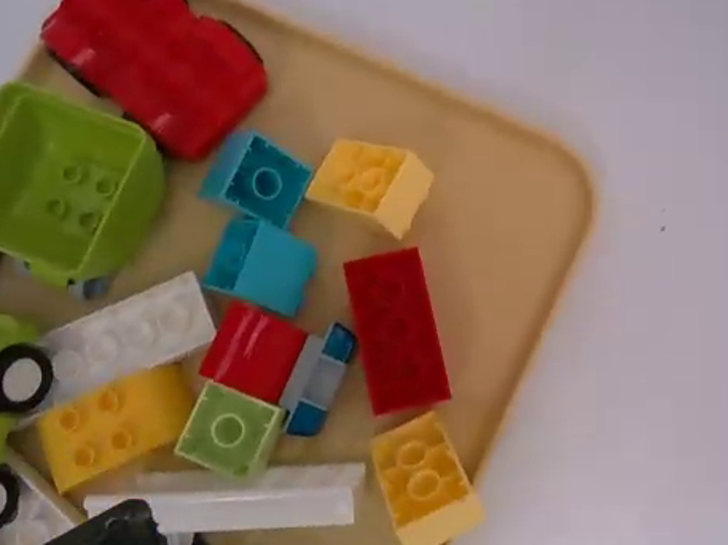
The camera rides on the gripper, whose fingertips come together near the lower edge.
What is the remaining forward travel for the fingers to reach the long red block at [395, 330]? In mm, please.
156mm

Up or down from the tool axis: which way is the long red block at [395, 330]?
Down

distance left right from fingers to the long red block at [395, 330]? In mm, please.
Left: 25mm

